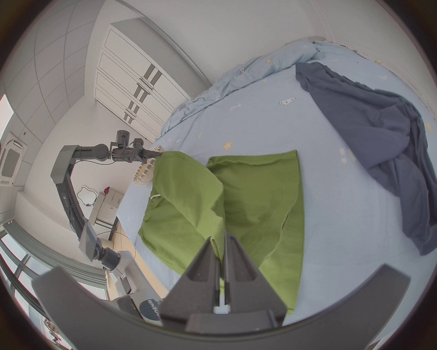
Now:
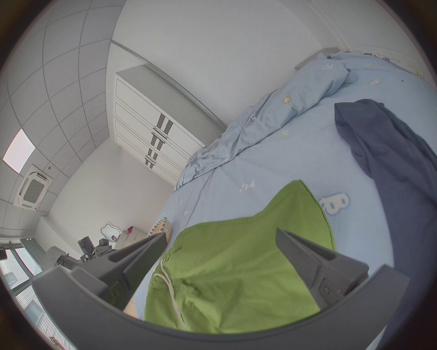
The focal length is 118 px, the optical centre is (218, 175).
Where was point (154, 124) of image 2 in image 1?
[142, 74]
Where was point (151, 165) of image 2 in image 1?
[130, 120]
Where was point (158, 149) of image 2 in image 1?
[141, 101]
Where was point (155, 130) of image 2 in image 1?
[142, 81]
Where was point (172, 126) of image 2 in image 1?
[160, 77]
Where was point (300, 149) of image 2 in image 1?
[272, 86]
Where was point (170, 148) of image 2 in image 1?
[154, 100]
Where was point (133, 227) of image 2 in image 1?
[110, 188]
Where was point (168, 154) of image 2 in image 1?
[151, 106]
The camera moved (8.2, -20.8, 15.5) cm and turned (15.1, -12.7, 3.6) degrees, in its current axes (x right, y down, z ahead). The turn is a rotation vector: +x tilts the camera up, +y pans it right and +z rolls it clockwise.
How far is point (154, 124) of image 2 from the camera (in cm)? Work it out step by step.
In image 1: (142, 74)
Lens distortion: too large to triangulate
Depth by eye ≈ 131.4 cm
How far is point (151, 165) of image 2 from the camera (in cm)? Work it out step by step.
In image 1: (130, 120)
Lens distortion: too large to triangulate
Depth by eye ≈ 215.5 cm
